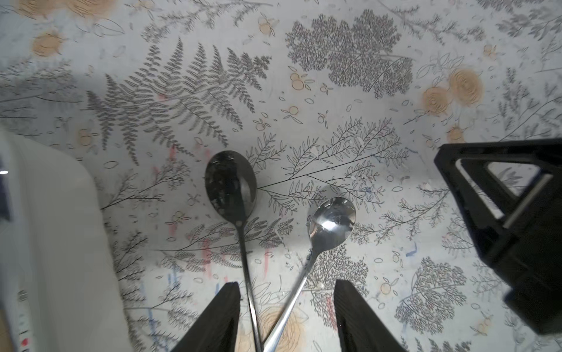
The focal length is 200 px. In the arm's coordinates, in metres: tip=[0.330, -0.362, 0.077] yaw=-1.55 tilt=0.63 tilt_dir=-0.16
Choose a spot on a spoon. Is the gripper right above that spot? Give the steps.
Spoon: pixel (332, 221)
Spot straight below the gripper: (273, 255)
Error right in the picture ≈ 0.050 m
Error up in the picture ≈ 0.025 m
Picture right, in the arm's axes = (cos(yaw), sin(yaw)) = (cos(-1.55), sin(-1.55)) = (0.021, -1.000)
Picture up, in the arm's axes = (-sin(yaw), cos(yaw)) = (1.000, 0.021)
Move = error right * picture right + error up * picture up = 0.050 * (0.021, -1.000) + 0.025 * (1.000, 0.021) = (0.026, -0.049) m
New position = tip + move = (0.330, -0.362) + (0.026, -0.049) = (0.356, -0.411) m
Distance to move = sqrt(0.026^2 + (-0.049)^2) = 0.055 m
Lined up (within 0.02 m)? 0.055 >= 0.02, so no
